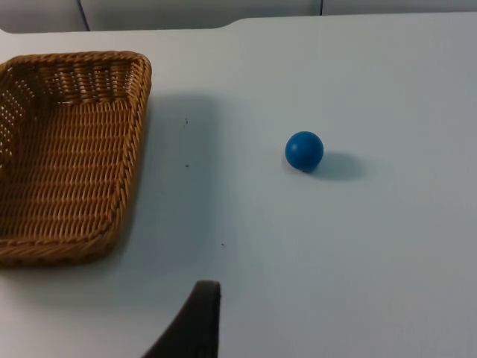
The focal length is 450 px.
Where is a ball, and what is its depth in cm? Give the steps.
Pixel: (303, 151)
Opposite edges: (295, 168), (313, 132)
Apparent size = √((313 - 295)² + (168 - 132)²) = 40 px
Physical size ≈ 4.4 cm
Distance from the camera = focal length × physical size / apparent size = 450 × 4.4 / 40 = 49.5 cm
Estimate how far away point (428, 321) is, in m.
0.401
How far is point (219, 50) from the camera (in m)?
0.694
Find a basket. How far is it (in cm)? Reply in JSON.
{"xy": [71, 149], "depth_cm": 54.5}
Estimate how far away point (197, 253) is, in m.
0.459
